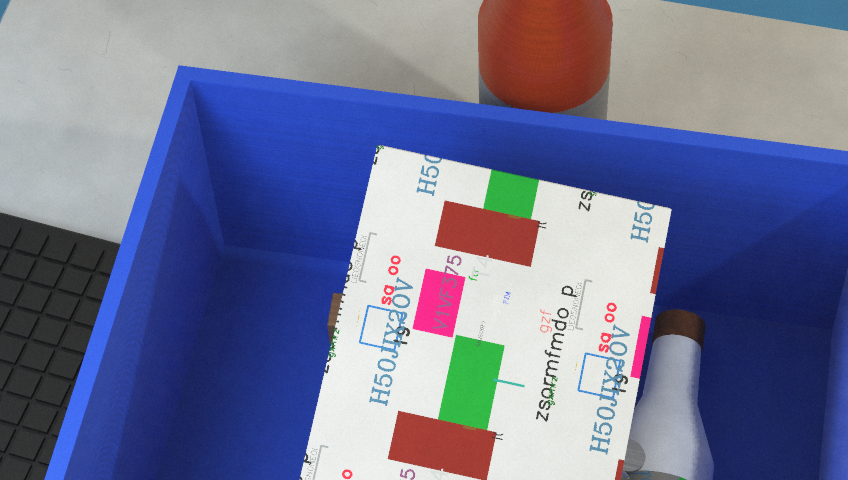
1. Please compare point 618,2 and point 684,465 and say which is nearer to the camera. Answer in a sentence.
Point 684,465 sits closer.
2. Please compare point 79,337 and point 364,375 and say which is nearer to the camera. Answer in a sentence.
Point 364,375 sits closer.
3. Please compare point 365,429 and point 730,347 and say which is nearer to the camera. Answer in a sentence.
Point 365,429 sits closer.
4. For this image, determine the depth of point 701,198. Answer in a sentence.
The depth is 1162 millimetres.
5. Measure point 618,2 to point 364,375, straight line. Tell me briefly.
About 466 millimetres.
6. How far is it from point 701,198 over to point 365,429? Tell me briefly.
Roughly 260 millimetres.
